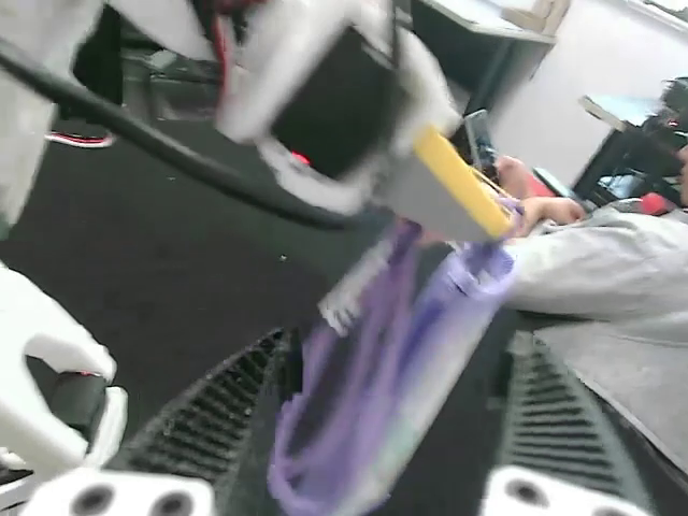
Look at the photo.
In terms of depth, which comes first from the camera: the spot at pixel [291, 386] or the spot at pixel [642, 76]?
The spot at pixel [291, 386]
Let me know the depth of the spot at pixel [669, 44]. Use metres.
2.026m
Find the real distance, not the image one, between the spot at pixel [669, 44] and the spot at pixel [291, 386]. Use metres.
2.521m
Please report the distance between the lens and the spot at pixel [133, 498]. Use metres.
0.074m
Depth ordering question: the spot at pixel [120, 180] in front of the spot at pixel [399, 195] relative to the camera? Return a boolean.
False
